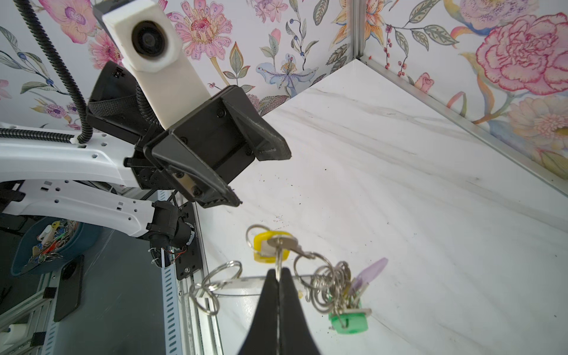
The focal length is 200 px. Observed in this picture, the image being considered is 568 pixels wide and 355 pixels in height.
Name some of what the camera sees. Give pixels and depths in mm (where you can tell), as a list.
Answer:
- green tag (348, 321)
- lilac tag (372, 270): 382 mm

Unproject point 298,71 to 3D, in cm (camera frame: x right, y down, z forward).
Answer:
(8.1, -33.1, 72.7)

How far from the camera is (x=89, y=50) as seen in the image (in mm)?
465

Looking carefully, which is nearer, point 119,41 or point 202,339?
point 119,41

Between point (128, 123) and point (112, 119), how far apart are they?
13mm

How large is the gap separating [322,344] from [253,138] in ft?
1.269

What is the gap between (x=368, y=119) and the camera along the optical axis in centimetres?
57.2

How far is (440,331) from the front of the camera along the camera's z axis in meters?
0.325

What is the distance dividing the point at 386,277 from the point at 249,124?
1.308 ft

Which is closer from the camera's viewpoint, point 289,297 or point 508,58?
point 289,297

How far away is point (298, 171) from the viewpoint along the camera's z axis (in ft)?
1.829

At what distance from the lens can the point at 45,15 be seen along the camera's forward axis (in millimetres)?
403

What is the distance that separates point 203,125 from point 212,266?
0.430 metres

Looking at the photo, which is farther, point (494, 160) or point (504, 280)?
point (494, 160)

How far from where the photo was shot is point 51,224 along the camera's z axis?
26.29 inches

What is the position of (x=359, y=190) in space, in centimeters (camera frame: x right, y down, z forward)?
(20.1, 5.1, 47.9)

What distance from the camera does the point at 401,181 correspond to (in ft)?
1.512

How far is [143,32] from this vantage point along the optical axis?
0.129 meters
